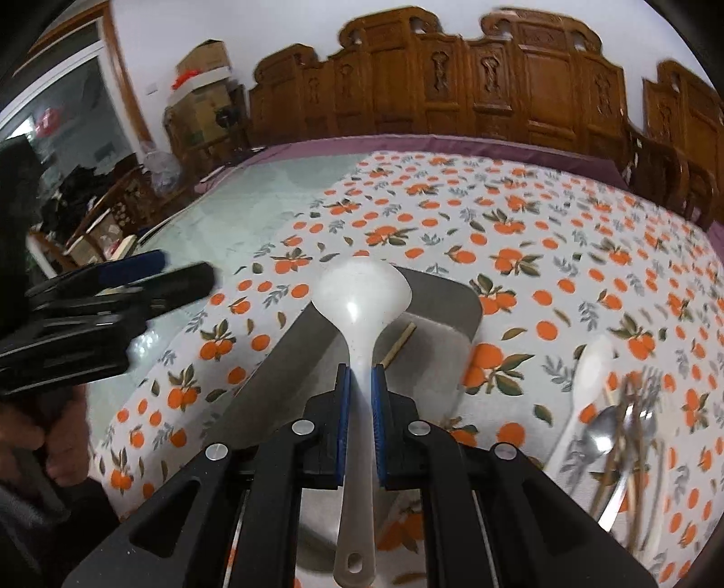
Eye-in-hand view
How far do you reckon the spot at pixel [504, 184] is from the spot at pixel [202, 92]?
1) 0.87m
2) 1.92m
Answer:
2
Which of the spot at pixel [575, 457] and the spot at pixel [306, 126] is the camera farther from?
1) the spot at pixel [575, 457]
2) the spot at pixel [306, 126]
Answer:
2
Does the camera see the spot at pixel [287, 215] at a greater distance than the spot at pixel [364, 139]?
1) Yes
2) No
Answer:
2
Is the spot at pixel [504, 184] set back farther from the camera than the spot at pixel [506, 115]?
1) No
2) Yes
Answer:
1
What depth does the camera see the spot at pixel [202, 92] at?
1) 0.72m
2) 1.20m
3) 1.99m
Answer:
2
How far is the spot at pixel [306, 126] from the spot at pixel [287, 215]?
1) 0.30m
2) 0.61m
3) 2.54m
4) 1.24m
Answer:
4
